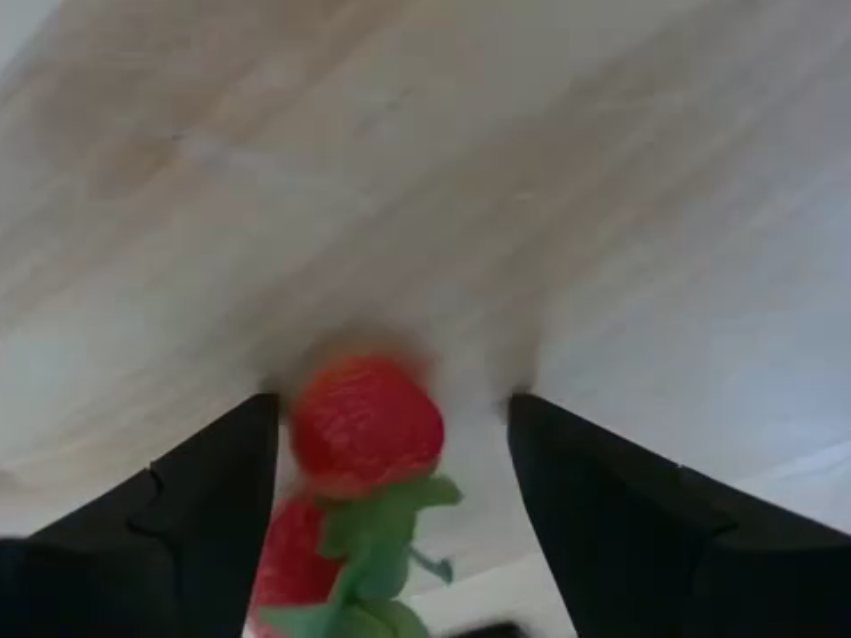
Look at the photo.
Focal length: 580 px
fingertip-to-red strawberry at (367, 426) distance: 0.6 inches
